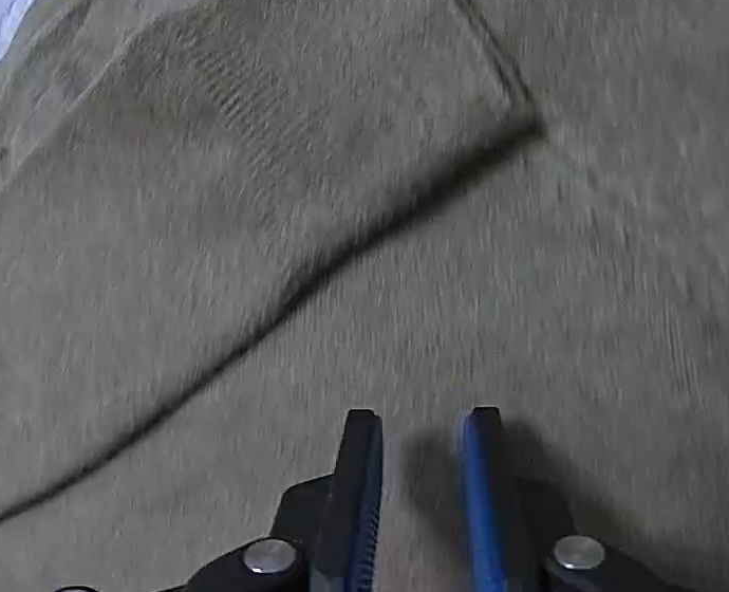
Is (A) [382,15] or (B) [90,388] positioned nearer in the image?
(A) [382,15]

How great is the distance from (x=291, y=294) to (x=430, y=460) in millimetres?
54

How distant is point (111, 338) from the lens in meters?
0.201

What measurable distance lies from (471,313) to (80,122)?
173mm

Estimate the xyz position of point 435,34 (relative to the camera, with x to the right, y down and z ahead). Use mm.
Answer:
(16, -61, 143)

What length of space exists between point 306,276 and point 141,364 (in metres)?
0.069

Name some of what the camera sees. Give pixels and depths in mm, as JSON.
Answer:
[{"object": "olive-brown knitted sweater", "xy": [698, 54], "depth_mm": 109}, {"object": "sleeve", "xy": [307, 96], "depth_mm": 162}]

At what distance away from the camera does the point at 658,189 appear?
0.371 feet

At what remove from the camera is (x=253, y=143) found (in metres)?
0.172

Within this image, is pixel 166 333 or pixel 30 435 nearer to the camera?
pixel 166 333

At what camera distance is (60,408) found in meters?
0.216

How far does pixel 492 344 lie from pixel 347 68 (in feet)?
0.256

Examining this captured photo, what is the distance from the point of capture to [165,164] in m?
0.193

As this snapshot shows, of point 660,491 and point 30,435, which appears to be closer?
point 660,491

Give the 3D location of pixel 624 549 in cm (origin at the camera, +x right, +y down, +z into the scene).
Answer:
(4.9, 5.0, 11.1)

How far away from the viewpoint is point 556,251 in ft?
0.408

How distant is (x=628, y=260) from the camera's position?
11.6 cm

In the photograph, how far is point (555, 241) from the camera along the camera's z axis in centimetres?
12.4
